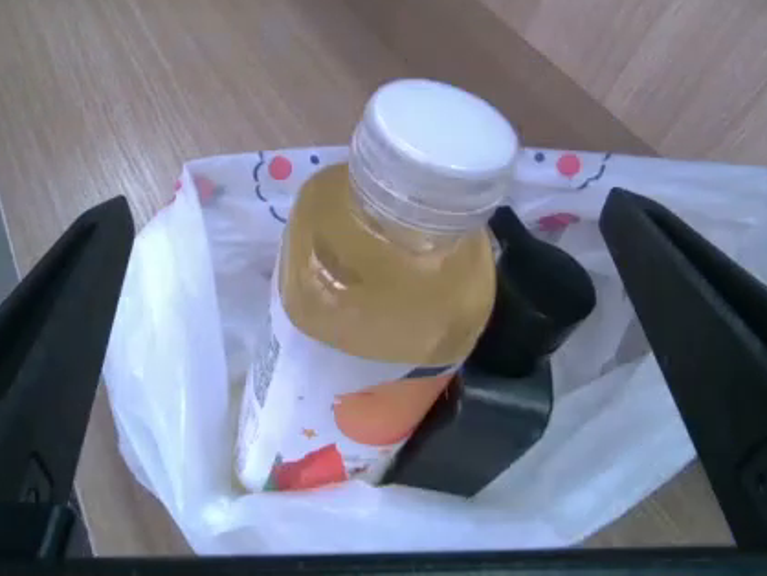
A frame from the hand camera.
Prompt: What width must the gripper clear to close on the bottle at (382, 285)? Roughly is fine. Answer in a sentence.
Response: To grasp the bottle at (382, 285), the gripper must open about 6 cm.

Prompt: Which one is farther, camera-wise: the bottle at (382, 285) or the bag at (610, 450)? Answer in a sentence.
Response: When the bottle at (382, 285) and the bag at (610, 450) are compared by camera distance, the farther is the bag.

